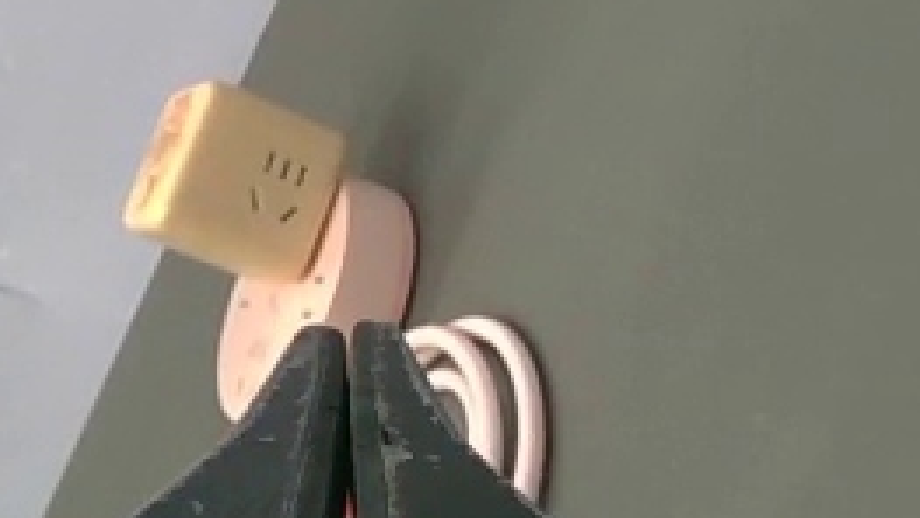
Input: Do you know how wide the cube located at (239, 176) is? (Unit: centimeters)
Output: 6.7 centimeters
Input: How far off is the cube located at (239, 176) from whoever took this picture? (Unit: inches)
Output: 18.8 inches
